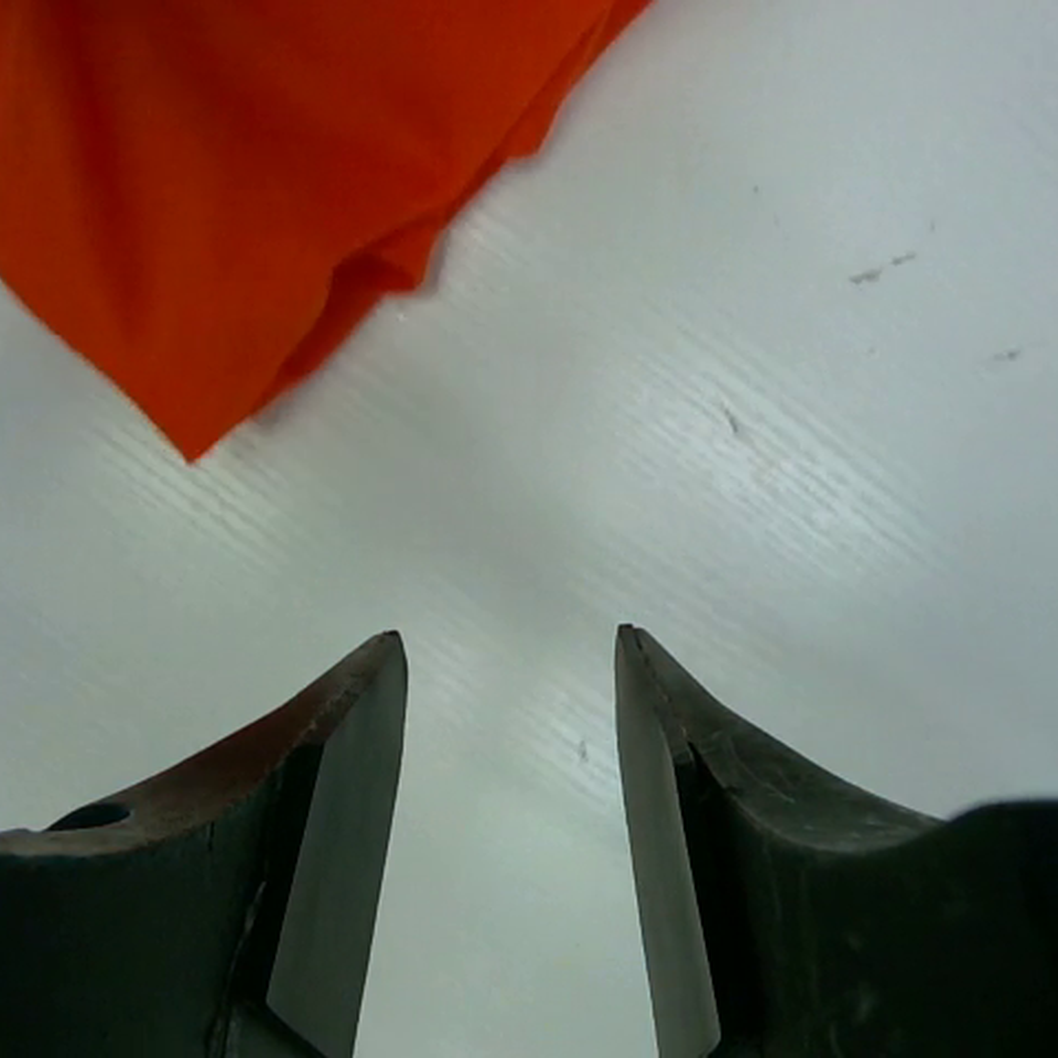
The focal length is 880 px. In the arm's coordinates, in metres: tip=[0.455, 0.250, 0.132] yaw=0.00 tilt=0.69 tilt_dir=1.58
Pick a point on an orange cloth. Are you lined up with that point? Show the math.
Orange cloth: at (199, 181)
Spot straight below the gripper: (524, 541)
Error right in the picture ≈ -0.079 m
Error up in the picture ≈ 0.095 m
Picture right, in the arm's axes = (cos(yaw), sin(yaw)) = (cos(0.00), sin(0.00)) = (1.000, 0.000)
Picture up, in the arm's axes = (-sin(yaw), cos(yaw)) = (0.000, 1.000)
Move = error right * picture right + error up * picture up = -0.079 * (1.000, 0.000) + 0.095 * (0.000, 1.000) = (-0.079, 0.095) m
Target = tip + move = (0.455, 0.250) + (-0.079, 0.095) = (0.376, 0.345) m
Length of the move = sqrt((-0.079)^2 + 0.095^2) = 0.124 m
Lined up (within 0.02 m)? 0.124 >= 0.02, so no
